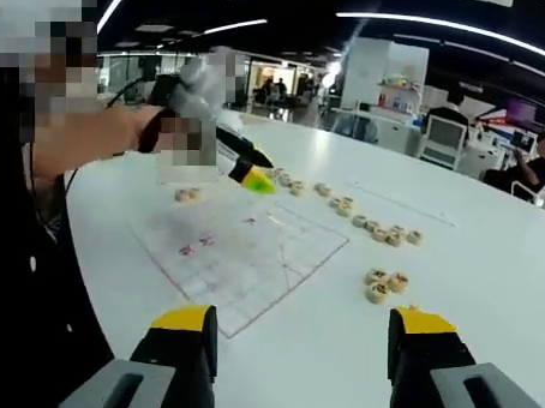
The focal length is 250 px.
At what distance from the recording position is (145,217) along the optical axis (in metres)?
0.379

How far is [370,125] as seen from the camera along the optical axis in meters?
3.979

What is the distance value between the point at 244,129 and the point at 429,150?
2220mm

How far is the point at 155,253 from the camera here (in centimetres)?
30.6

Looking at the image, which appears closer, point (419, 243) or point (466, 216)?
point (419, 243)

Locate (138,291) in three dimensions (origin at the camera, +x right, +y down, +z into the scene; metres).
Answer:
(-0.153, 0.098, 0.245)

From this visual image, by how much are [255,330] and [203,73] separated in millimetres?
280

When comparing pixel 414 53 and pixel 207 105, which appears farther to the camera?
pixel 414 53

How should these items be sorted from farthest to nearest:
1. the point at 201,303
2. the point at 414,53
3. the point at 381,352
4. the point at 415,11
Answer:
the point at 414,53 → the point at 415,11 → the point at 201,303 → the point at 381,352

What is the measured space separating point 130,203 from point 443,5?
4054mm

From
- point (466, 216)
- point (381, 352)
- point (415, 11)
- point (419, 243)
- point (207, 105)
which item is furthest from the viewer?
point (415, 11)

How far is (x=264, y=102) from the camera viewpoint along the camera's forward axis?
506.8 cm

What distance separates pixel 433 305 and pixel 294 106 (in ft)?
17.171

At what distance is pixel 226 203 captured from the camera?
454 mm

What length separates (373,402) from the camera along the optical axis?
149 mm

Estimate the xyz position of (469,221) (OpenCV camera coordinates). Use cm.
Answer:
(45.7, 4.8, 46.0)

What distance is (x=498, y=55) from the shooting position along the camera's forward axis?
263.4 cm

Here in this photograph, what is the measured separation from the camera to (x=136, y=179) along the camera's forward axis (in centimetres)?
50.9

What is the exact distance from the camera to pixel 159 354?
7.0cm

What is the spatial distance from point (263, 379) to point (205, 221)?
26.6 cm

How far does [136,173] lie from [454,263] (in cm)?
67.4

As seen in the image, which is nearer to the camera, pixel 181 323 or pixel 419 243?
pixel 181 323

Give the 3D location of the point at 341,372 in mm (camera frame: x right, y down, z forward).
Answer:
(55, 150, 181)
